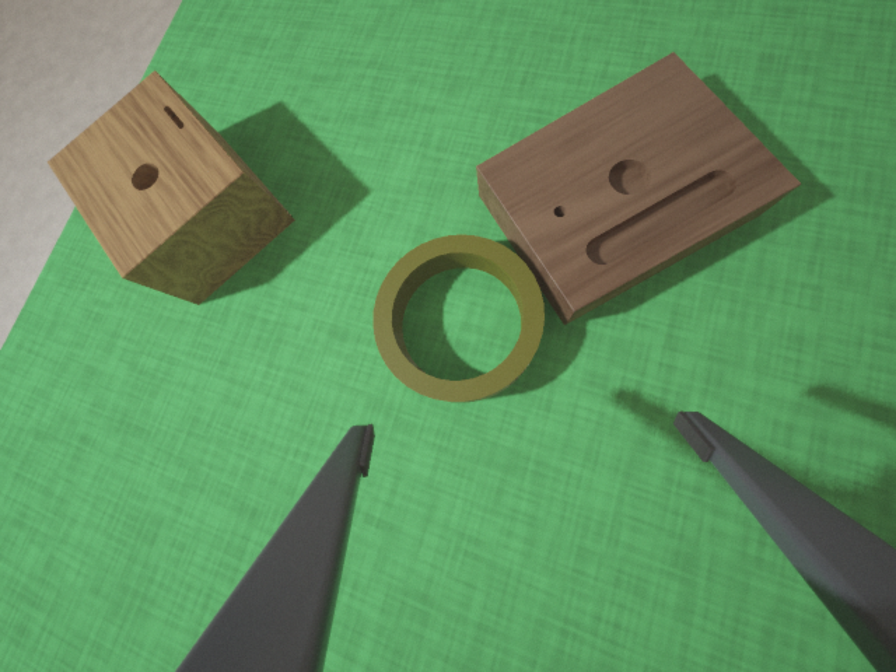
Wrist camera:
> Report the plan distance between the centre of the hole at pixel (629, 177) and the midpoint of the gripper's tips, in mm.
147 mm
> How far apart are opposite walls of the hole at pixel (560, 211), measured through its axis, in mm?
7 mm
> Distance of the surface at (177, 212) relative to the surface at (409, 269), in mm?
140 mm
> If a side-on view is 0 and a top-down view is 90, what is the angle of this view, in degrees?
76 deg
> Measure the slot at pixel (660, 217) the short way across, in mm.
17 mm
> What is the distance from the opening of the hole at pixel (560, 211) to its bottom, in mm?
8 mm
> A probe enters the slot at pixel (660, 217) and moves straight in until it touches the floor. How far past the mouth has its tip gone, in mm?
7 mm
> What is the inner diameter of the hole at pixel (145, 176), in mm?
19 mm
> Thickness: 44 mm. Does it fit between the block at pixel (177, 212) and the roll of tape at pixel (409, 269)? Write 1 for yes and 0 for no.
1
